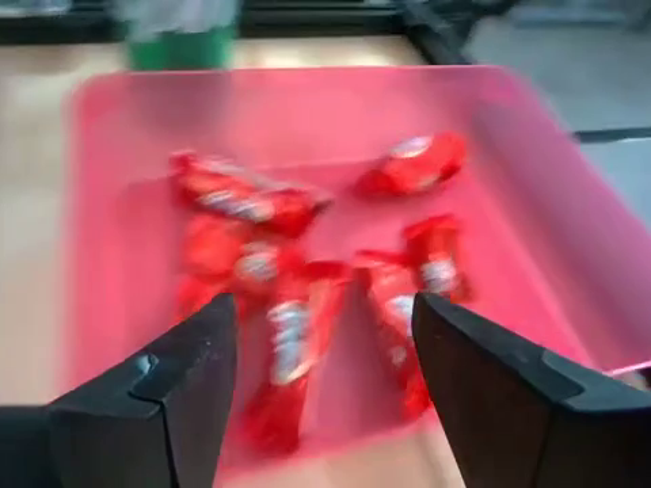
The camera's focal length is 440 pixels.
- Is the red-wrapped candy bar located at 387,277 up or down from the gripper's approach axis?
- Down
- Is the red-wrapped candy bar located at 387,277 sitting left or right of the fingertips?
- Right
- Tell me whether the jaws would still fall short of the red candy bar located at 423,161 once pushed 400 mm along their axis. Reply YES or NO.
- NO
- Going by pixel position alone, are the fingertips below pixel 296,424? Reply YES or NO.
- NO
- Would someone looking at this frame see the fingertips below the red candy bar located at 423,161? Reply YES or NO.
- YES
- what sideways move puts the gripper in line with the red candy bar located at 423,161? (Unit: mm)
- Right: 68 mm
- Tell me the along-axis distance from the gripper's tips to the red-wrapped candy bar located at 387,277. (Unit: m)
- 0.109 m
